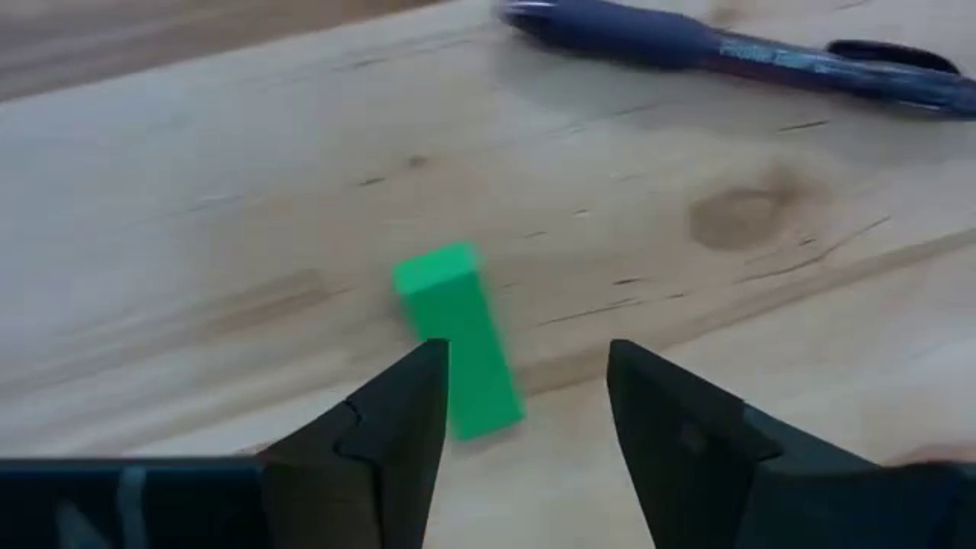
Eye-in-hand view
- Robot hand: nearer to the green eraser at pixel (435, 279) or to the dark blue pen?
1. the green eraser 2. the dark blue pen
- 1
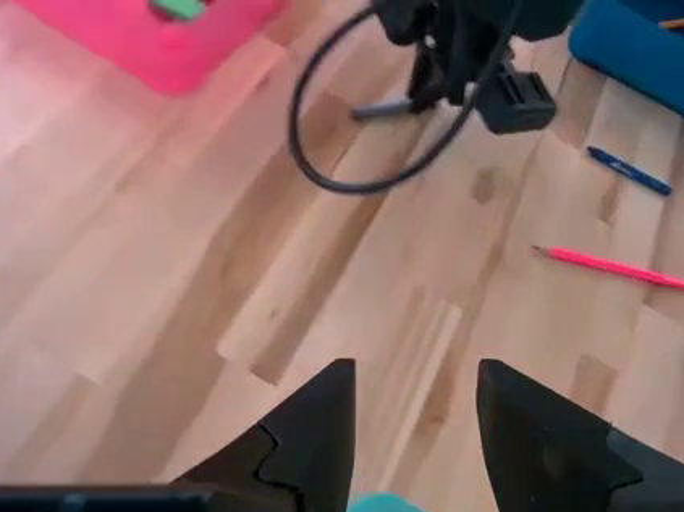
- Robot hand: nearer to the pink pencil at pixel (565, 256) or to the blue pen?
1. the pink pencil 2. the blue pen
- 1
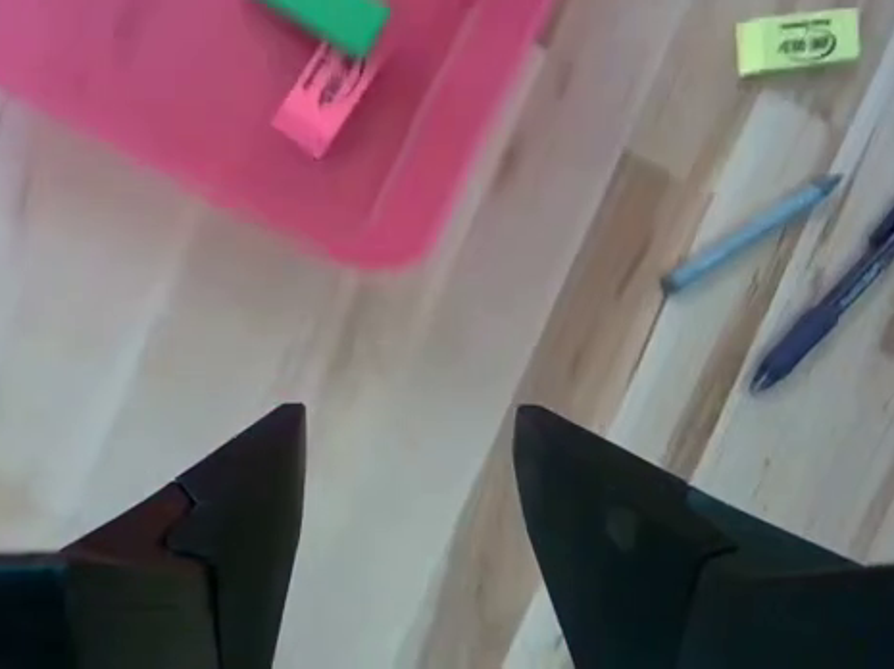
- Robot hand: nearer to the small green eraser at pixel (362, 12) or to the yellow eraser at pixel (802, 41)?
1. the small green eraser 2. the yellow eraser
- 1
